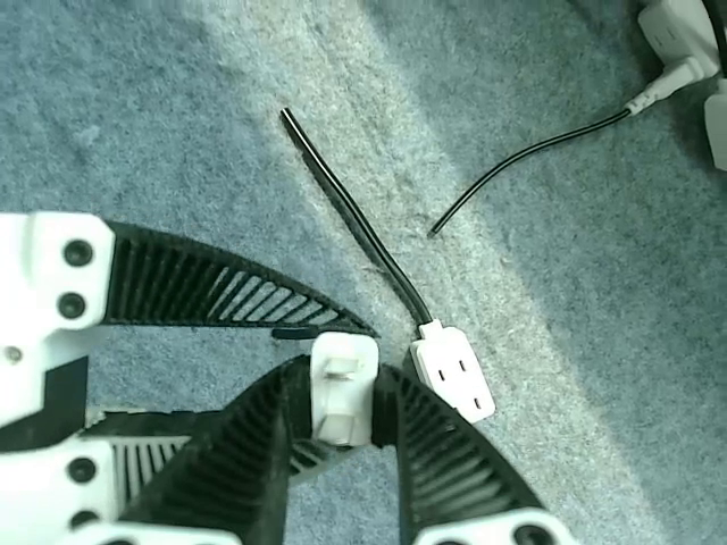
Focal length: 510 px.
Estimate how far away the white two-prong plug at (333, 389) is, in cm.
10.5
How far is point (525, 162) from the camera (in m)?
0.275
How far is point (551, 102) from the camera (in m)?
0.274
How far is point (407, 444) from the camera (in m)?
0.095
